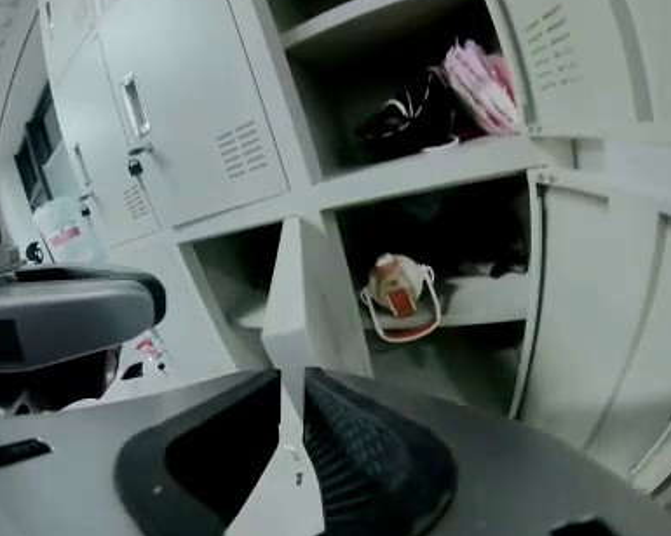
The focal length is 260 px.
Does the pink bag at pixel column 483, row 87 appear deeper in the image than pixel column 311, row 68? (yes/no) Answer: No.
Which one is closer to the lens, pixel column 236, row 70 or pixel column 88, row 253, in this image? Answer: Pixel column 236, row 70, it seems.
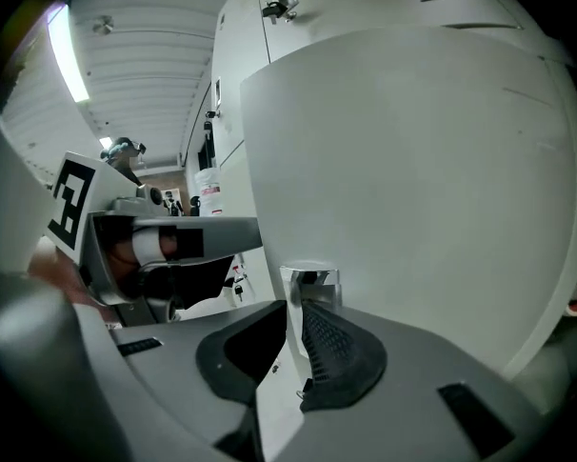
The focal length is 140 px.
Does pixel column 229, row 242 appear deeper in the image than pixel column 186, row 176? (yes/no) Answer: No.
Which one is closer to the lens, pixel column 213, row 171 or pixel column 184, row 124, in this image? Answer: Pixel column 213, row 171, it seems.
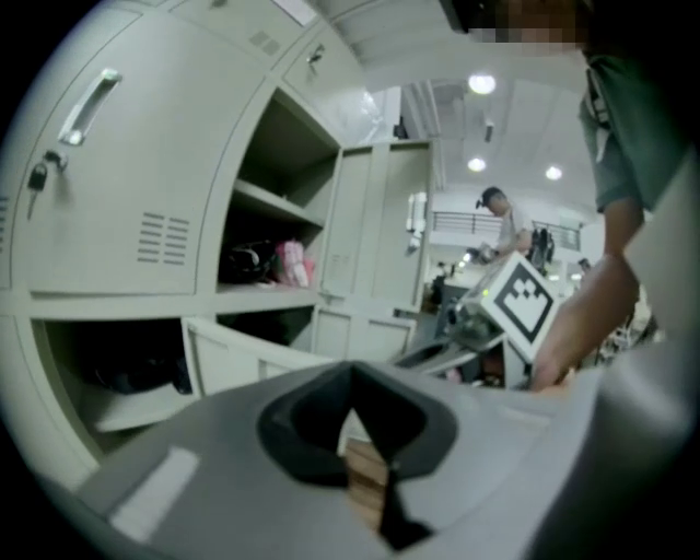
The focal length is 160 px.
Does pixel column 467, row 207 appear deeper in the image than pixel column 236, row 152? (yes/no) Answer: Yes.
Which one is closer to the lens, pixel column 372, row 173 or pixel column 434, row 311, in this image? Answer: Pixel column 372, row 173, it seems.
